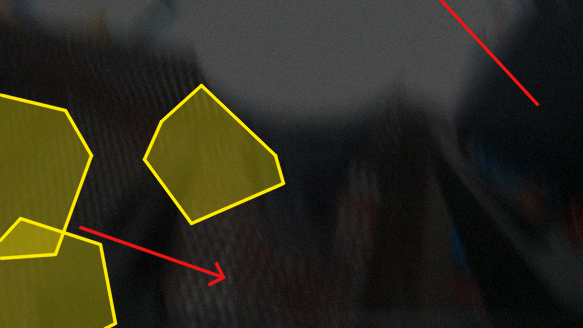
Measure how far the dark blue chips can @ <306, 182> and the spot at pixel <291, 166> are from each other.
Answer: 0.5 inches.
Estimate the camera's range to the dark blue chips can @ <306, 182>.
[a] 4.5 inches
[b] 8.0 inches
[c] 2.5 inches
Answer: [a]
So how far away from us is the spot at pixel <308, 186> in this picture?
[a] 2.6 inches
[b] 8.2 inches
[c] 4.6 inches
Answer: [c]
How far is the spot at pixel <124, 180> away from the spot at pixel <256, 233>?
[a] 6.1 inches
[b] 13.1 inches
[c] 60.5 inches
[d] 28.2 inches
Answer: [a]
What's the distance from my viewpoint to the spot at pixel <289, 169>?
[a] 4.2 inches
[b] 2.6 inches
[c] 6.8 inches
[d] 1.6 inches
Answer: [a]
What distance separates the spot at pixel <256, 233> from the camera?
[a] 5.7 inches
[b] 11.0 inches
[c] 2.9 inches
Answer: [b]
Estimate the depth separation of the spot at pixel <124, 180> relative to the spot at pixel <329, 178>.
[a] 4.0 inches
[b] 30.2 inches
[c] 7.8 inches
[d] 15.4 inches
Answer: [c]
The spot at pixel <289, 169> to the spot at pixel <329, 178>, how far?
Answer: 0.7 inches.
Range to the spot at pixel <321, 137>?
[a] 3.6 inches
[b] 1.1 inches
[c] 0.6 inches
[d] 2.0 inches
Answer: [a]
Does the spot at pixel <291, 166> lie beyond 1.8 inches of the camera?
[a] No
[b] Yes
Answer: [b]
